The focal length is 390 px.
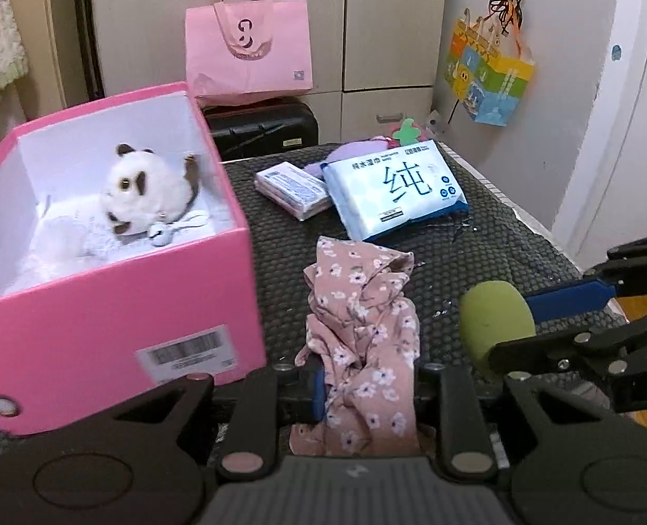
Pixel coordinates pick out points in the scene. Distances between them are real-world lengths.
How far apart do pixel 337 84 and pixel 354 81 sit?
60 millimetres

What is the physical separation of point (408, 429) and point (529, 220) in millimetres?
354

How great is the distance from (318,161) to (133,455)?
41.3cm

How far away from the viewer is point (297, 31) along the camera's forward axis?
34.09 inches

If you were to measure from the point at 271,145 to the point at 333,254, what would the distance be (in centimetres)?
84.6

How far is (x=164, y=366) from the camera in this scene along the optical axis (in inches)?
7.64

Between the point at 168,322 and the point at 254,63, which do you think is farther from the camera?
the point at 254,63

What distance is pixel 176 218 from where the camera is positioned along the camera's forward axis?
0.340 meters

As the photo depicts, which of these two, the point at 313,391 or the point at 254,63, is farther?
the point at 254,63

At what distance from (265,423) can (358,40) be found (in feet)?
3.943

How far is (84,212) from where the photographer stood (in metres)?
0.366

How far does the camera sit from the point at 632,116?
0.655 meters

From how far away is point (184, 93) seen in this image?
363 millimetres

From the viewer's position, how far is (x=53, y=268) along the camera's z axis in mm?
245

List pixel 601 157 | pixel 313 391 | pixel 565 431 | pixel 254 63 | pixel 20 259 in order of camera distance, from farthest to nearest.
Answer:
pixel 254 63 → pixel 601 157 → pixel 20 259 → pixel 313 391 → pixel 565 431

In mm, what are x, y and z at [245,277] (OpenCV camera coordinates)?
(-36, 7, 181)

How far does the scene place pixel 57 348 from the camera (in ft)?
0.516

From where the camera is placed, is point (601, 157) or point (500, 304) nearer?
point (500, 304)

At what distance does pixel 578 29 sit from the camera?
0.602m

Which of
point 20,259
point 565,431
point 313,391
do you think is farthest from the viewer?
point 20,259

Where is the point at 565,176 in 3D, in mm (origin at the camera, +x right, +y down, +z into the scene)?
(560, -202, 772)

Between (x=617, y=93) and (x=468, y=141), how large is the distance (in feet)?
1.804

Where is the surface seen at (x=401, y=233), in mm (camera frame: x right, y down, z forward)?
(69, -26, 343)
